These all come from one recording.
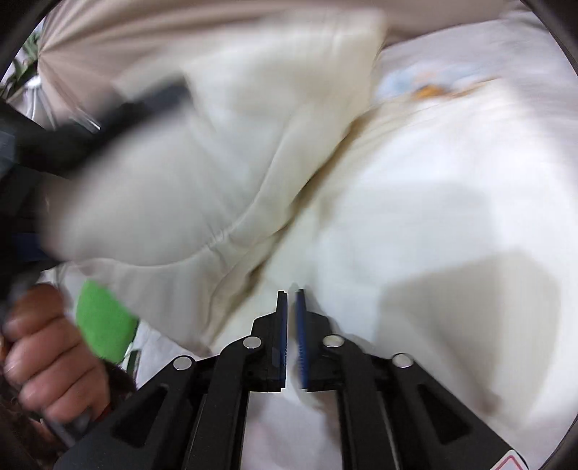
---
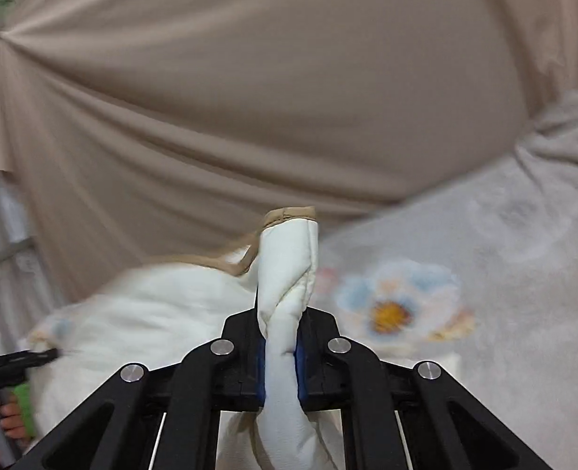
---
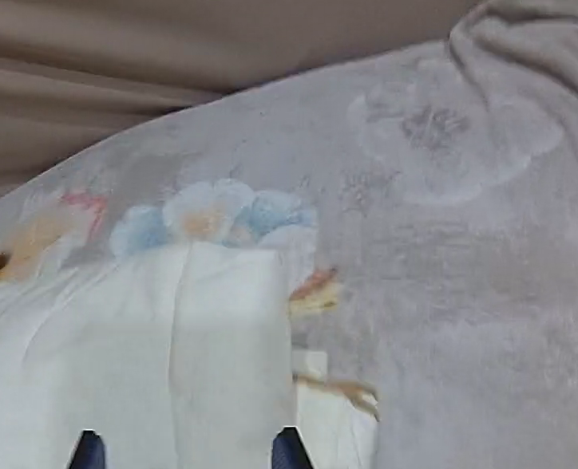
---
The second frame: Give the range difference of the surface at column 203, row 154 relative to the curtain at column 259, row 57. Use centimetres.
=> 11.4 cm
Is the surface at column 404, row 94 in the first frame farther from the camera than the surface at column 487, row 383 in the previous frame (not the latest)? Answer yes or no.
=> yes
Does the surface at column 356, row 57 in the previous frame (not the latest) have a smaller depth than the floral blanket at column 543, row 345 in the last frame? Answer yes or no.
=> no
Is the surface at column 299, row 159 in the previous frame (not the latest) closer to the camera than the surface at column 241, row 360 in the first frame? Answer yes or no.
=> no
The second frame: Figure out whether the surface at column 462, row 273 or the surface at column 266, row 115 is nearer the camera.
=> the surface at column 462, row 273
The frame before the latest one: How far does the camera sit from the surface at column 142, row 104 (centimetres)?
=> 48.2 cm
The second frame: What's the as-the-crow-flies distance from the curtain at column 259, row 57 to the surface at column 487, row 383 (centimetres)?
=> 52.2 cm
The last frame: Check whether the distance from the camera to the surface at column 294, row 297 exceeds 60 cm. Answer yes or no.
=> no
